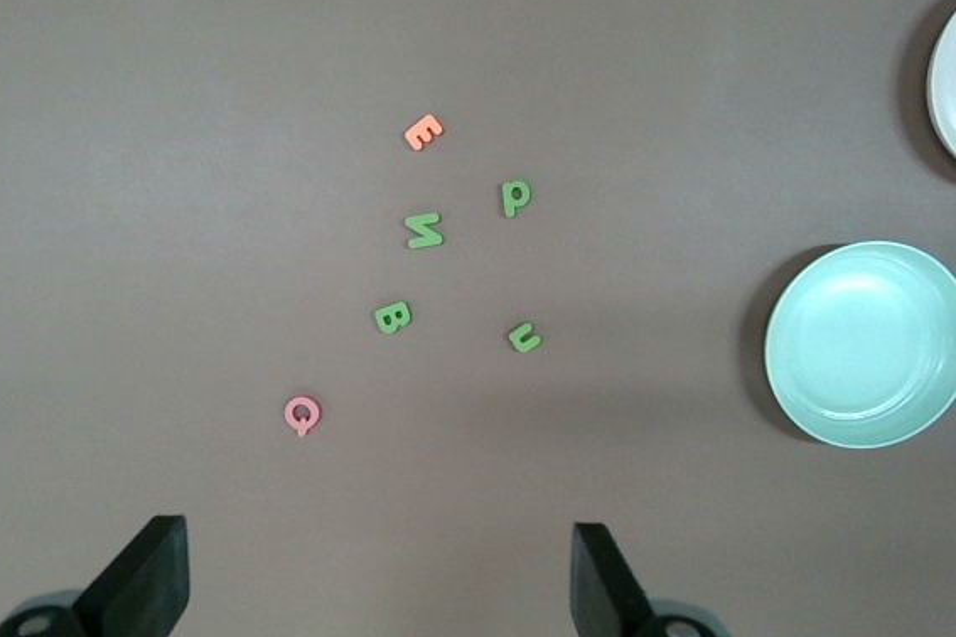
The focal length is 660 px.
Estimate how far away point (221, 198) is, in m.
0.619
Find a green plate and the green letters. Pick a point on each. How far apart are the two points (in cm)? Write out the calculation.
Green plate: pixel (865, 344), depth ≈ 63.2 cm
Green letters: pixel (425, 231), depth ≈ 62.2 cm
Offset across the image ≈ 44.3 cm
Depth offset = 63.2 - 62.2 = 1.0 cm
Straight-line distance = √(offset across the image² + depth offset²) = √(44.3² + 1.0²) = 44.3 cm
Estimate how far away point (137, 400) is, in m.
0.639
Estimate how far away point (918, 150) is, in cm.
62.0
